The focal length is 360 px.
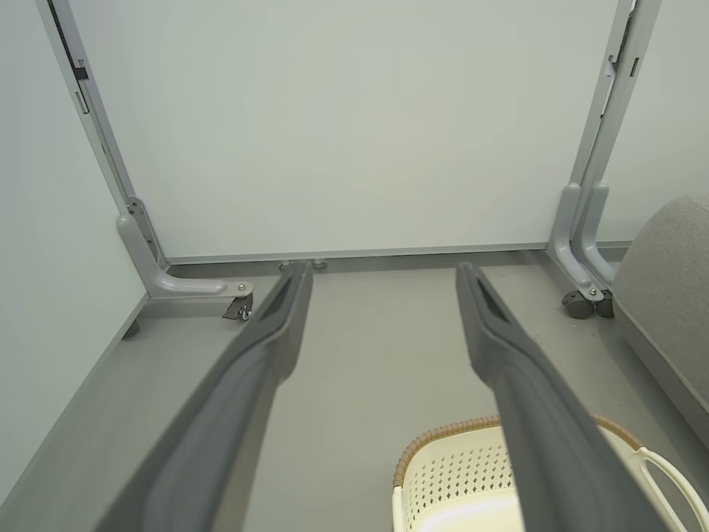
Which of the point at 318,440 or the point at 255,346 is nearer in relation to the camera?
the point at 255,346

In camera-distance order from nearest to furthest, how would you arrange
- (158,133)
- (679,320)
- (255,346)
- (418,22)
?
1. (255,346)
2. (679,320)
3. (418,22)
4. (158,133)

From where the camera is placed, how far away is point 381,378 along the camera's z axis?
673mm

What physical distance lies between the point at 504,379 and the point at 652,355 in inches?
26.92

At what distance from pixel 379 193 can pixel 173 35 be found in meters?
0.47

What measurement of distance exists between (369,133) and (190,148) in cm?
35.9

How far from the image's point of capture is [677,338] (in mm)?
508

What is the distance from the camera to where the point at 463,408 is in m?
0.61

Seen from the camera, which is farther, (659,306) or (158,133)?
(158,133)

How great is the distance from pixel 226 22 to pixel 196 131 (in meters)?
0.21

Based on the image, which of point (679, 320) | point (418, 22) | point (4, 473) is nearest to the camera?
point (4, 473)

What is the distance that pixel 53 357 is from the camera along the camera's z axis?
0.53 m

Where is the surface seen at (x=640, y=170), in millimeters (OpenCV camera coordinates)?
(650, -217, 768)

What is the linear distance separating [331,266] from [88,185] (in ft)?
1.77

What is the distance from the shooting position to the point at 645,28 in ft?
1.99

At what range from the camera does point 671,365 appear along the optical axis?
1.703ft

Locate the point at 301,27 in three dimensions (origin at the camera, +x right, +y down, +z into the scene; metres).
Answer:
(-0.091, -0.410, 0.609)

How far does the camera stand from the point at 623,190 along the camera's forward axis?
2.610ft

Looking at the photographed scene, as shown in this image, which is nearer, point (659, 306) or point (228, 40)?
point (659, 306)

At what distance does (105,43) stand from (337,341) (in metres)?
0.68

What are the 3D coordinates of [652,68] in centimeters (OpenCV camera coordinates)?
(58.3, -38.7, 64.5)

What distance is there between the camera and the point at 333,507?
510 millimetres

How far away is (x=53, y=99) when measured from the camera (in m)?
0.52
